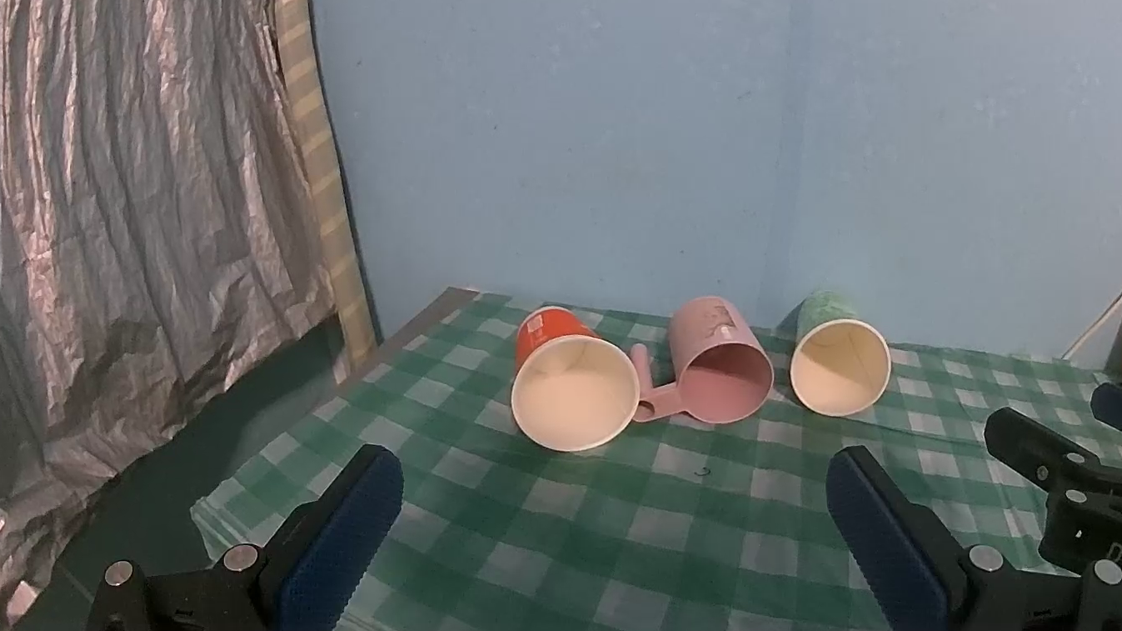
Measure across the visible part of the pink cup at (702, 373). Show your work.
Actual size ≈ 10.7 cm
Endpoints: (698, 297), (705, 422)
Size in the image = sqrt((705 - 698)^2 + (422 - 297)^2) = 125 px
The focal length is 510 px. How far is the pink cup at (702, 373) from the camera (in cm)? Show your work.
Depth = focal length * actual size / size in the image = 510 * 10.7 / 125 = 43.7 cm
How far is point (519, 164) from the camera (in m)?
0.53
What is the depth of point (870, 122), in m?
0.43
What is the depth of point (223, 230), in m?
0.43
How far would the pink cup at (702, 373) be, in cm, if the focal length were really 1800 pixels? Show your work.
Depth = focal length * actual size / size in the image = 1800 * 10.7 / 125 = 154.1 cm
